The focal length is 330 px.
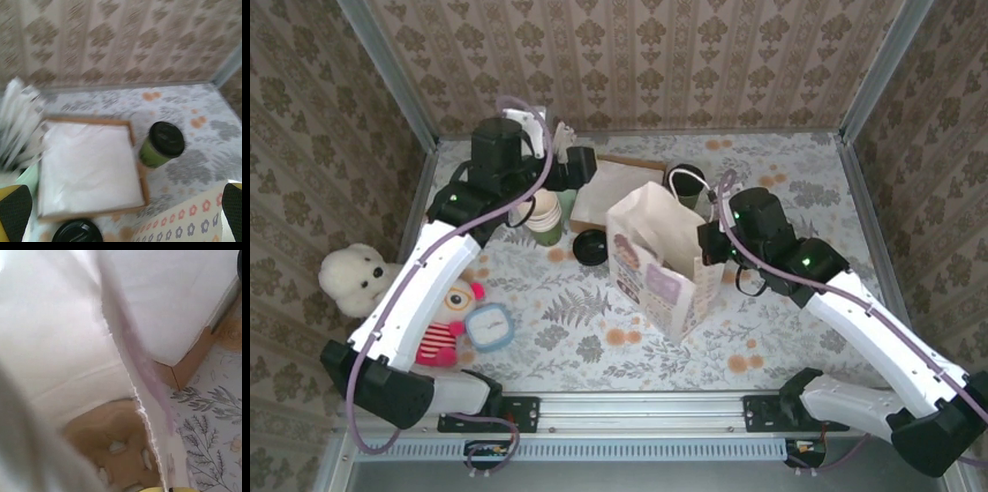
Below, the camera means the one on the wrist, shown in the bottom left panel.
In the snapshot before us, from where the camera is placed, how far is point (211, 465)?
1.054ft

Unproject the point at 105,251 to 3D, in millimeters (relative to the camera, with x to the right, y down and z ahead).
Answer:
(-19, -154, 434)

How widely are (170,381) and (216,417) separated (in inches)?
2.47

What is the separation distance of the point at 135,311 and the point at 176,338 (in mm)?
63

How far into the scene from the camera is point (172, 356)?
338 mm

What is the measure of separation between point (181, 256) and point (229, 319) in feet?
0.313

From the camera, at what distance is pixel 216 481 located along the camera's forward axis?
31.4cm

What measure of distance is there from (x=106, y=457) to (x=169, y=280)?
0.213m

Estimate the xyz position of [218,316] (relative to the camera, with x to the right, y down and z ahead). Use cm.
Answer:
(10.6, -6.0, 35.4)

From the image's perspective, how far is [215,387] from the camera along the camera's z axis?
35.5cm

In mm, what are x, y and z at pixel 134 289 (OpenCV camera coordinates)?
(16, -97, 396)

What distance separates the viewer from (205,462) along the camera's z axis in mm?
325

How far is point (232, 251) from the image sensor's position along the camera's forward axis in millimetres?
374

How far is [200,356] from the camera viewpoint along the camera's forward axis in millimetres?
360

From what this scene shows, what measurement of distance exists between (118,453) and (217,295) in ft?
0.652

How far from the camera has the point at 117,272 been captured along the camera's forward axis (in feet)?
1.362

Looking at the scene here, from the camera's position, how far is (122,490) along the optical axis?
303 millimetres
